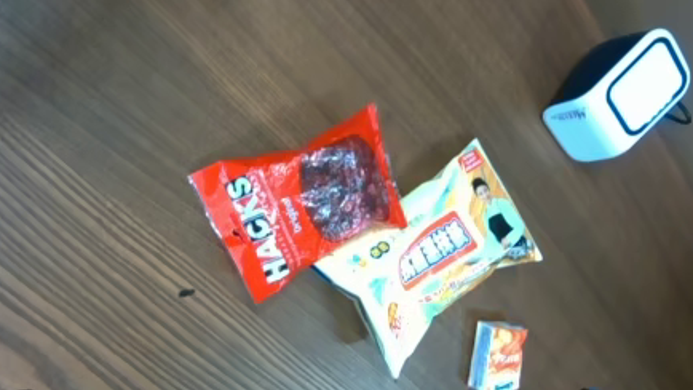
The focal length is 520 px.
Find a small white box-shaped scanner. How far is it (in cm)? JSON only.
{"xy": [625, 83], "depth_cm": 51.9}
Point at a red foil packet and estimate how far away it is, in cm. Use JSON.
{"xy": [296, 200], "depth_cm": 41.0}
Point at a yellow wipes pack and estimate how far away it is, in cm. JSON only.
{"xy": [406, 270], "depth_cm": 47.0}
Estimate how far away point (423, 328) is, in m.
0.490
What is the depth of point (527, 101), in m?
0.557
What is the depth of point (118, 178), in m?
0.381
